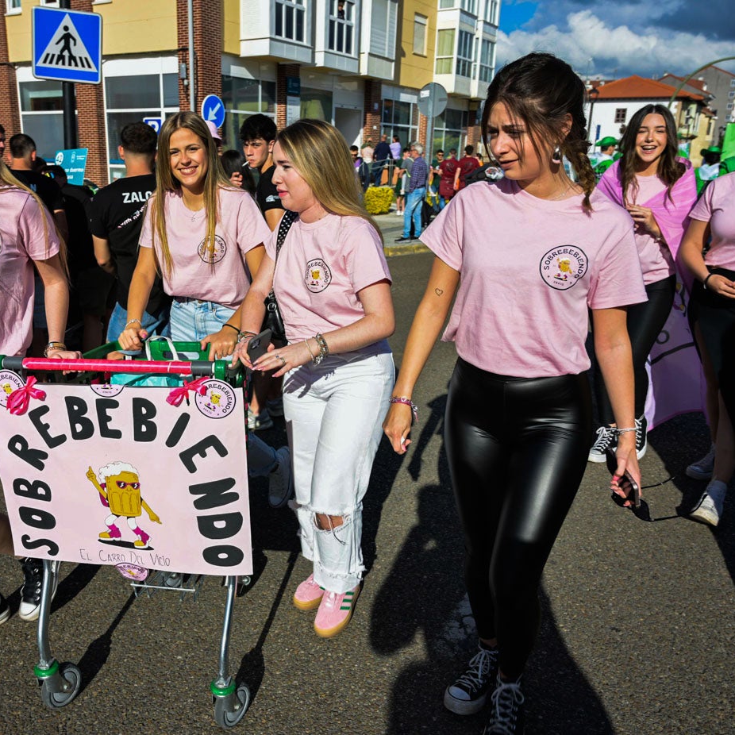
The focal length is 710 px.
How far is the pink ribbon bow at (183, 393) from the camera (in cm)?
220.3
